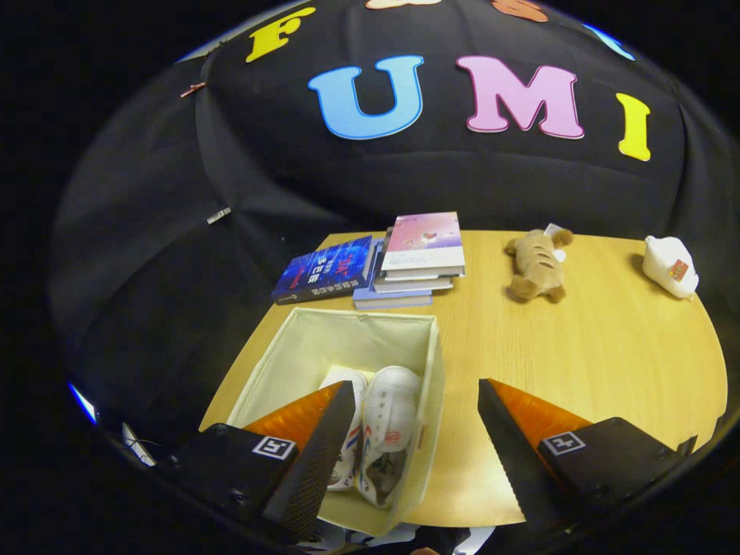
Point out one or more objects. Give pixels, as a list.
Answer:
- open storage box (423, 401)

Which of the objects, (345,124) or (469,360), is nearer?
(469,360)

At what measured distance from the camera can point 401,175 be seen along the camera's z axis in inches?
25.85

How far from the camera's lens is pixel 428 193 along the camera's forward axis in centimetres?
67.4

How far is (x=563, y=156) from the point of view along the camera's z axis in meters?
0.462

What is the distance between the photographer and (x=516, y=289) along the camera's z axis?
0.416 m

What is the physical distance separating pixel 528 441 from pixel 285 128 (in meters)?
0.885

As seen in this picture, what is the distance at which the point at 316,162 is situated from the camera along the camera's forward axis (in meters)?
0.687

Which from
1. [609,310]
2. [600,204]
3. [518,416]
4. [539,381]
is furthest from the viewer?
[600,204]

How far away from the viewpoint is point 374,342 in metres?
0.313

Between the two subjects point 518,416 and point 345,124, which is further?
point 345,124

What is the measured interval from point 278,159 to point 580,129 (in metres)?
0.910

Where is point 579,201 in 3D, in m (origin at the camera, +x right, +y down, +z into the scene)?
(0.605, -0.277, 0.529)

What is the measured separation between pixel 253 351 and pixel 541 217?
86.7cm

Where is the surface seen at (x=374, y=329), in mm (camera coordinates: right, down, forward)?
(4, 71, 295)

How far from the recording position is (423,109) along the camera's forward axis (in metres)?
0.501

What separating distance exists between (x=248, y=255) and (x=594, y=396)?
1.073 meters

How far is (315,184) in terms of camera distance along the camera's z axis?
74.6 centimetres
